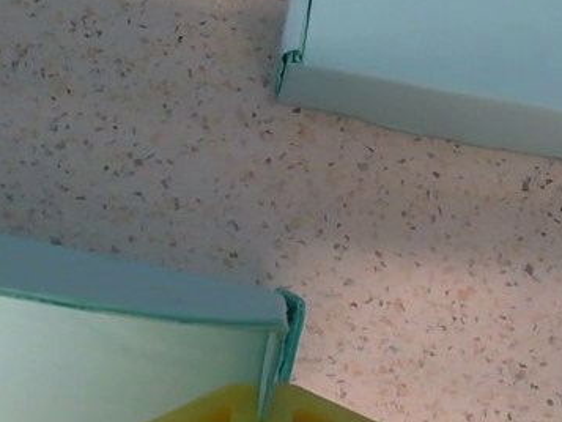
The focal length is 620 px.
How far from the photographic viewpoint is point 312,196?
0.228 metres

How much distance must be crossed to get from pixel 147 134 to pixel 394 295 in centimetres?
10.7

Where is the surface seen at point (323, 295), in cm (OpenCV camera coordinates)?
(1.5, 3.0, 22.3)

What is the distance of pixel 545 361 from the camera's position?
0.748ft

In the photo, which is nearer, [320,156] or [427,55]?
[427,55]

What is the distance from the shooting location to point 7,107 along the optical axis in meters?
0.221

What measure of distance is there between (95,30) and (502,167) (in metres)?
0.163

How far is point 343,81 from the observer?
200 millimetres

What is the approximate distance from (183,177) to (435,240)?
0.095 m

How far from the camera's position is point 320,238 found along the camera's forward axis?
226mm

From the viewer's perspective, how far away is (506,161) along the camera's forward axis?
0.237 metres

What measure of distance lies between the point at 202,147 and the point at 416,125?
79 mm

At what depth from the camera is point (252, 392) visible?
0.288ft

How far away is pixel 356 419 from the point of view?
7.9 centimetres

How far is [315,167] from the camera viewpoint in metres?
0.230

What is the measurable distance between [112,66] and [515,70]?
14.1 cm

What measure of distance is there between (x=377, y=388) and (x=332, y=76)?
109 millimetres

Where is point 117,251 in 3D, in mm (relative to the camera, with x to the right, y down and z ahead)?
(-59, 14, 218)

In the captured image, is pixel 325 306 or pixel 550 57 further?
pixel 325 306

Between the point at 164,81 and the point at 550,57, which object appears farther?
the point at 164,81

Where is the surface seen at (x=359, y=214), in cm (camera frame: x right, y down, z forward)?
(2.9, 0.1, 22.9)
